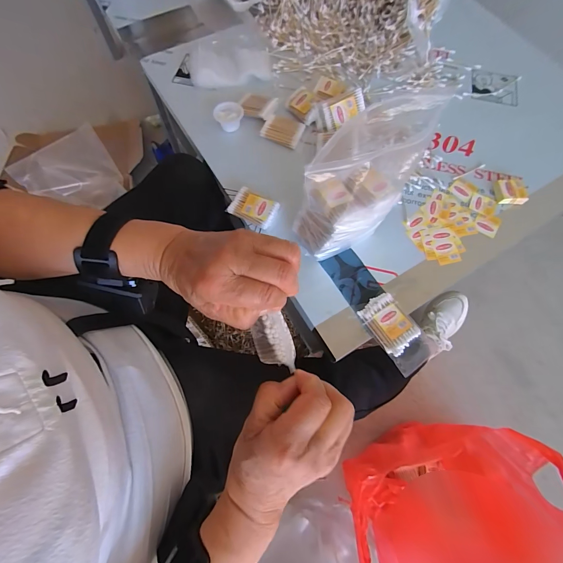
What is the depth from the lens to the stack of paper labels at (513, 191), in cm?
54.0
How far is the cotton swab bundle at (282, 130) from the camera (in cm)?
58.2
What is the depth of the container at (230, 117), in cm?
58.7
